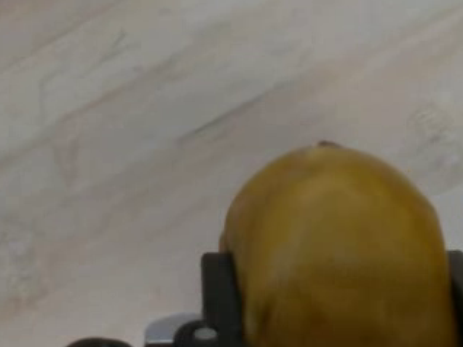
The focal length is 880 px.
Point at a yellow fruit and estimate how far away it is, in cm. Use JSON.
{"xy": [335, 242], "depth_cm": 15.8}
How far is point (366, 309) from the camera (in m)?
0.153
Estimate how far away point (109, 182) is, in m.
0.288
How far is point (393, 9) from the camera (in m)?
0.266
